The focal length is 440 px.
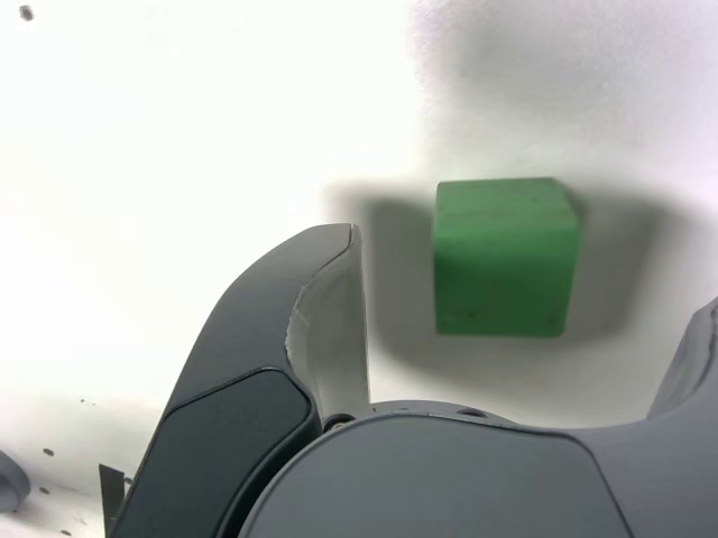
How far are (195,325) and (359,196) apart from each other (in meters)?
0.115

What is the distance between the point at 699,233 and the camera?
0.151 metres

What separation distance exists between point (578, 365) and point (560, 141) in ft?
0.333

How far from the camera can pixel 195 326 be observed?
224mm

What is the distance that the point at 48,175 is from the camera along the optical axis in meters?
0.192

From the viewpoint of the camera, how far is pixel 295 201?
175 millimetres

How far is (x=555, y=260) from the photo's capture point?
0.385ft

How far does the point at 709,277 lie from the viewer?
0.158 m

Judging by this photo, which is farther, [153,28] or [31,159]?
[31,159]

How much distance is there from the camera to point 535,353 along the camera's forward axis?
192 mm

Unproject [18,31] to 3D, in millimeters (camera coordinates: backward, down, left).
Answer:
(-160, -88, 124)

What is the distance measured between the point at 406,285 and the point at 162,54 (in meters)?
0.127

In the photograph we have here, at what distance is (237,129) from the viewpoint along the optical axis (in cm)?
16.4

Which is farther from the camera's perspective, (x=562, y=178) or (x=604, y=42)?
(x=562, y=178)

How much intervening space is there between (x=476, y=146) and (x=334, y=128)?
0.050m

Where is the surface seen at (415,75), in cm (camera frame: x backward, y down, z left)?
(-14.2, -6.3, -2.0)

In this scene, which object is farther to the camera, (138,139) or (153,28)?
(138,139)

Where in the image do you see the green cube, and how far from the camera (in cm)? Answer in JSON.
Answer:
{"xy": [505, 259], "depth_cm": 11.9}
